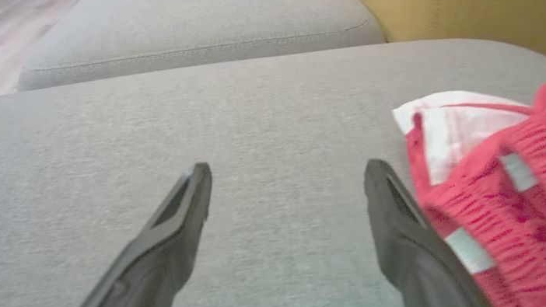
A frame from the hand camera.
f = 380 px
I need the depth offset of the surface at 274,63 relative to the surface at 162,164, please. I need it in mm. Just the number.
136

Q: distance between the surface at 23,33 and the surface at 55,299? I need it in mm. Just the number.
2061

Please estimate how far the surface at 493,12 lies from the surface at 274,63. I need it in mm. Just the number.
330

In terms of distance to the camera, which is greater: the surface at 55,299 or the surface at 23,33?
surface at 23,33

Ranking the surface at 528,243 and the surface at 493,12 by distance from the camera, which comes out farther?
surface at 493,12

